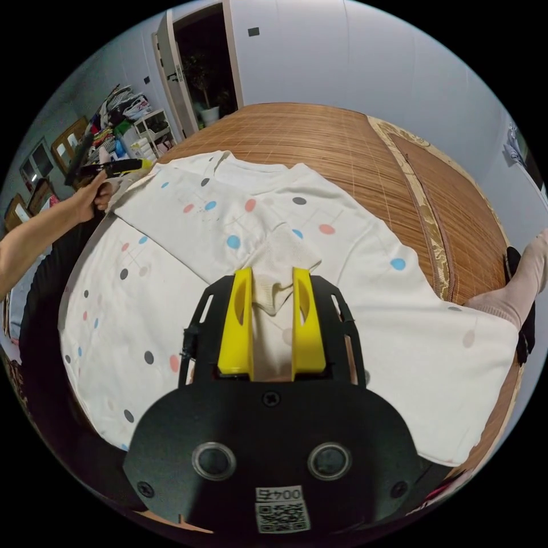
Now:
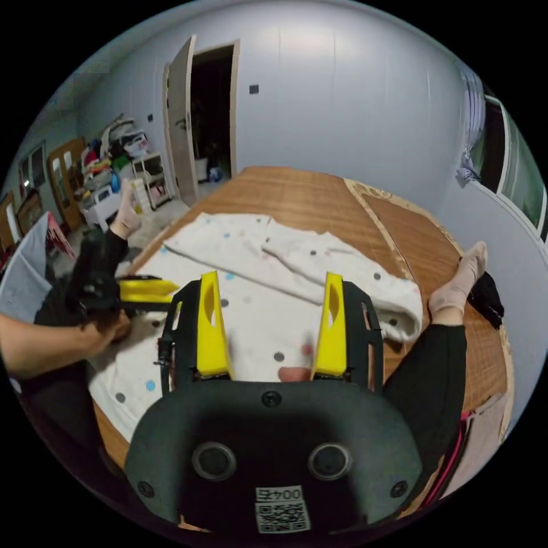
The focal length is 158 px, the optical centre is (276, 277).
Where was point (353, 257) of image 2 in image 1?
[343, 200]
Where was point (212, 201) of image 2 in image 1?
[183, 146]
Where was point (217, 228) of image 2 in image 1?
[165, 175]
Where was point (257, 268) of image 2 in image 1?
[177, 220]
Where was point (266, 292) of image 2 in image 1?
[172, 256]
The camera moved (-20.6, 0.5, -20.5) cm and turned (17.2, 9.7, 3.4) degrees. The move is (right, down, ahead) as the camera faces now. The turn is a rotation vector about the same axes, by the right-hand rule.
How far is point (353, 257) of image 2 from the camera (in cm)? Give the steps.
Same point in image 1: (343, 200)
Lens distortion: too large to triangulate
Estimated depth ~ 53.6 cm
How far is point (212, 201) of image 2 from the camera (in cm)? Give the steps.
Same point in image 1: (183, 146)
Lens distortion: too large to triangulate
Estimated depth ~ 80.0 cm
